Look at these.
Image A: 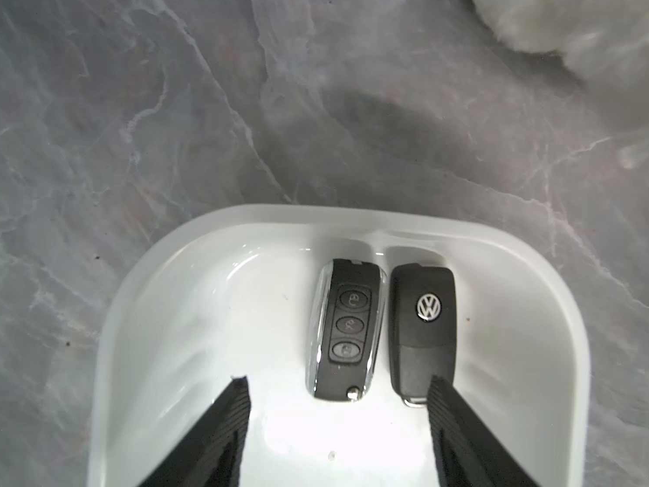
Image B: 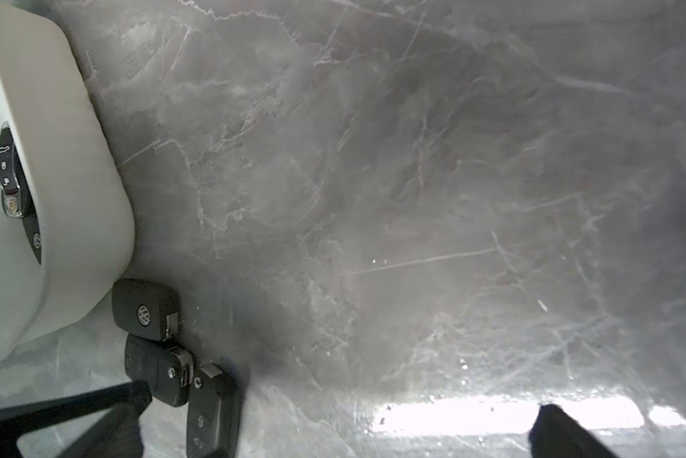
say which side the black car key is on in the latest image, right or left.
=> left
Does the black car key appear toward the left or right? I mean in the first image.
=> right
